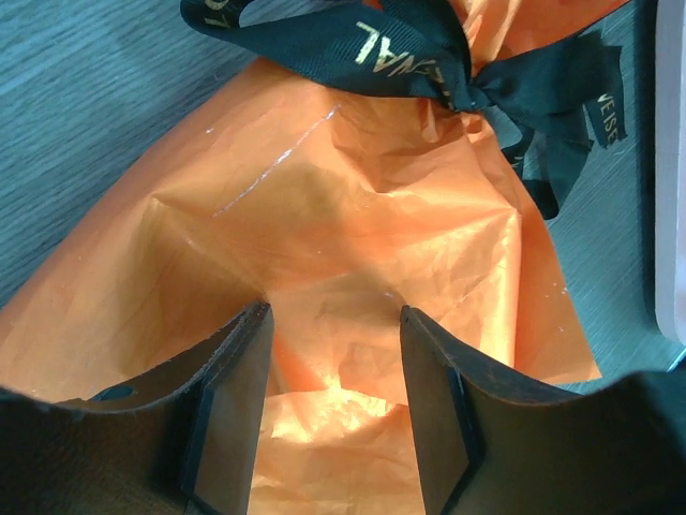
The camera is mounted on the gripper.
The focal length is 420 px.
Determine whether the gold-lettered black ribbon near x=354, y=44 is positioned at a distance of less than 200 mm from the camera.
yep

Between the crinkled orange paper cone near x=354, y=215 and the spot at pixel x=251, y=364, which is further from where the shot was taken?
the crinkled orange paper cone near x=354, y=215

Can you tell me which is farther away, the spot at pixel x=493, y=203 or the spot at pixel x=665, y=497?
the spot at pixel x=493, y=203

How much distance separates the camera from the spot at pixel x=492, y=54?
150 mm

Which sits closer to the camera, the spot at pixel x=634, y=71 or the spot at pixel x=622, y=302, in this frame?
the spot at pixel x=634, y=71

I need to know if the spot at pixel x=471, y=422 is closer than 30 mm to the camera.
nope

